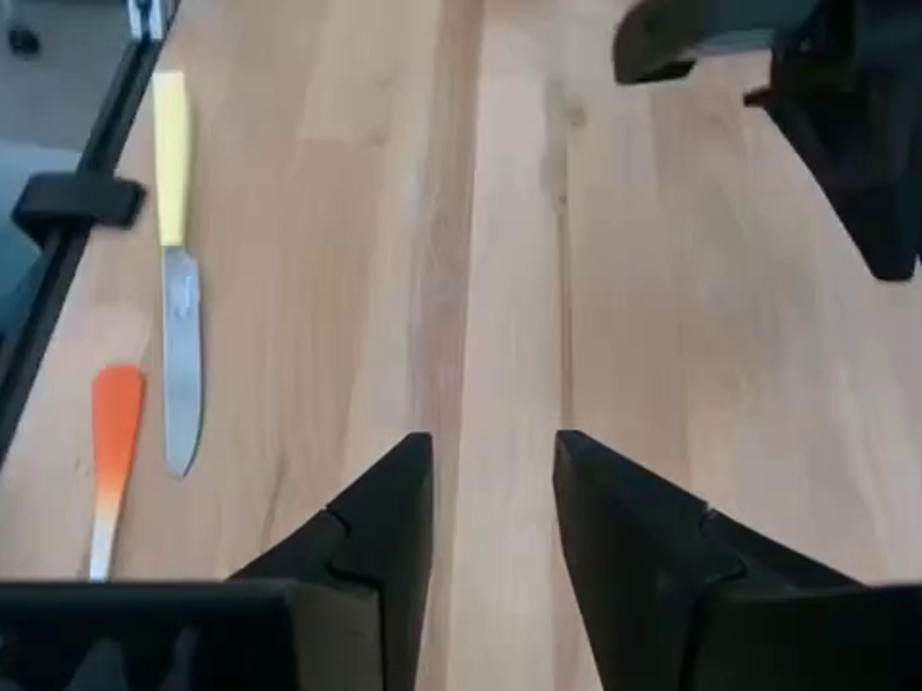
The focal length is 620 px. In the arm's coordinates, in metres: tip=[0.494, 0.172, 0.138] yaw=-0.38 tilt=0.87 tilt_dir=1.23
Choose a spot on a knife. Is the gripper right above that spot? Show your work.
Knife: at (183, 323)
Where the gripper would land: (477, 581)
Gap right in the picture ~ -0.127 m
Gap up in the picture ~ 0.107 m
Picture right, in the arm's axes = (cos(yaw), sin(yaw)) = (cos(-0.38), sin(-0.38)) = (0.929, -0.371)
Picture up, in the arm's axes = (-sin(yaw), cos(yaw)) = (0.371, 0.929)
Move = gap right * picture right + gap up * picture up = -0.127 * (0.929, -0.371) + 0.107 * (0.371, 0.929) = (-0.078, 0.147) m
Target = tip + move = (0.494, 0.172) + (-0.078, 0.147) = (0.416, 0.319) m
Distance to move = sqrt((-0.078)**2 + 0.147**2) = 0.166 m
Lined up (within 0.02 m)? 0.166 >= 0.02, so no
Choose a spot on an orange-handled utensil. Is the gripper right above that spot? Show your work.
Orange-handled utensil: at (118, 382)
Where the gripper would land: (477, 581)
Gap right in the picture ~ -0.150 m
Gap up in the picture ~ 0.078 m
Picture right, in the arm's axes = (cos(yaw), sin(yaw)) = (cos(-0.38), sin(-0.38)) = (0.929, -0.371)
Picture up, in the arm's axes = (-sin(yaw), cos(yaw)) = (0.371, 0.929)
Move = gap right * picture right + gap up * picture up = -0.150 * (0.929, -0.371) + 0.078 * (0.371, 0.929) = (-0.110, 0.128) m
Target = tip + move = (0.494, 0.172) + (-0.110, 0.128) = (0.384, 0.300) m
Distance to move = sqrt((-0.110)**2 + 0.128**2) = 0.169 m
Lined up (within 0.02 m)? 0.169 >= 0.02, so no
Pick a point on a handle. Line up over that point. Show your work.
Handle: at (173, 135)
Where the gripper would land: (477, 581)
Gap right in the picture ~ -0.148 m
Gap up in the picture ~ 0.211 m
Picture right, in the arm's axes = (cos(yaw), sin(yaw)) = (cos(-0.38), sin(-0.38)) = (0.929, -0.371)
Picture up, in the arm's axes = (-sin(yaw), cos(yaw)) = (0.371, 0.929)
Move = gap right * picture right + gap up * picture up = -0.148 * (0.929, -0.371) + 0.211 * (0.371, 0.929) = (-0.059, 0.251) m
Target = tip + move = (0.494, 0.172) + (-0.059, 0.251) = (0.435, 0.423) m
Distance to move = sqrt((-0.059)**2 + 0.251**2) = 0.258 m
Lined up before moving (within 0.02 m)? 0.258 >= 0.02, so no
